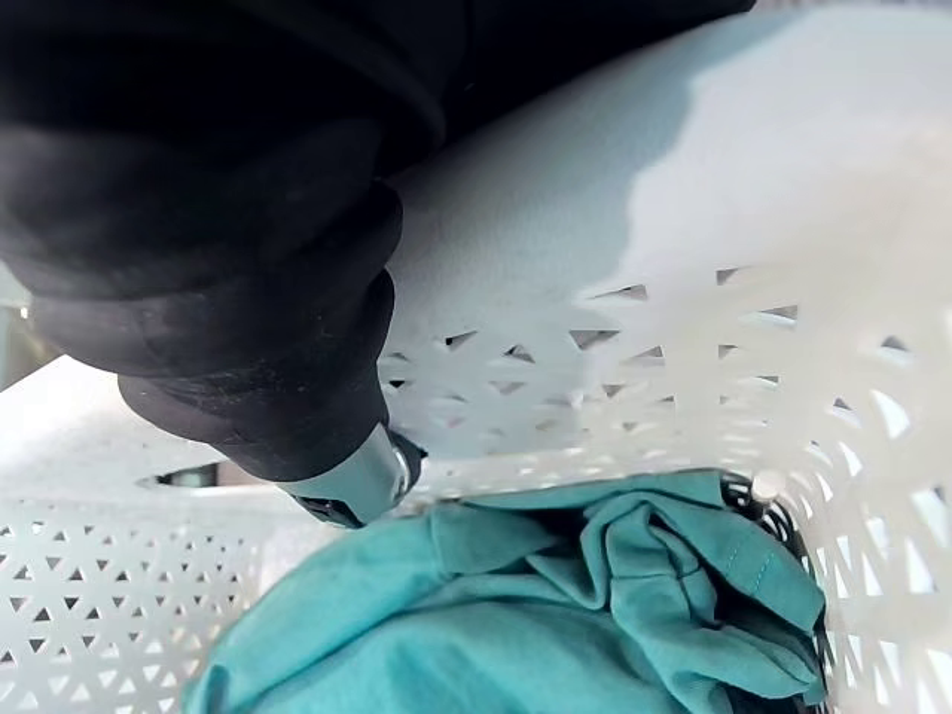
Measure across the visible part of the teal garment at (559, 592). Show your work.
Real size ≈ 21.3 cm
Opposite edges: (268, 592), (821, 592)
Size in the image = 821 - 268 = 553 px
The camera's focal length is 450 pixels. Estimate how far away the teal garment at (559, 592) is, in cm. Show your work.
Depth = focal length · real size / size in the image = 450 · 21.3 / 553 = 17.3 cm
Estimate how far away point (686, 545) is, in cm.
15.6
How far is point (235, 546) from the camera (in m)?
0.249
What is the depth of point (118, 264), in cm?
4.3
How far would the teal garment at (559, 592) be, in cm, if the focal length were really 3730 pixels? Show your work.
Depth = focal length · real size / size in the image = 3730 · 21.3 / 553 = 143.7 cm
